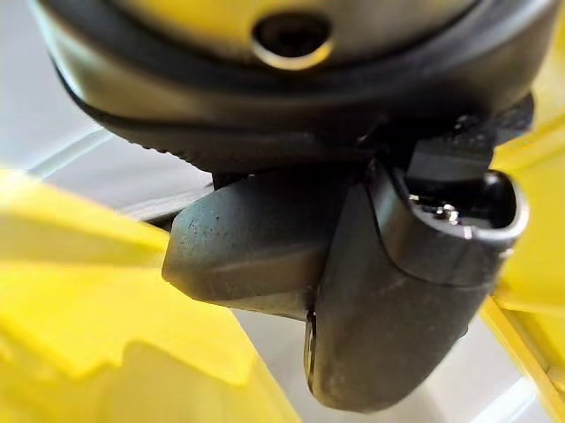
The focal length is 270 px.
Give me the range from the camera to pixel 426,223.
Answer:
52 millimeters.
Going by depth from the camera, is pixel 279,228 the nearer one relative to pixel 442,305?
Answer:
No.
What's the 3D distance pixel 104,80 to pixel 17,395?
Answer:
97 millimeters.
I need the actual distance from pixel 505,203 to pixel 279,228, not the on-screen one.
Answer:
55 millimeters.
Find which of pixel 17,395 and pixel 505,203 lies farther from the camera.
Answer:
Pixel 17,395.
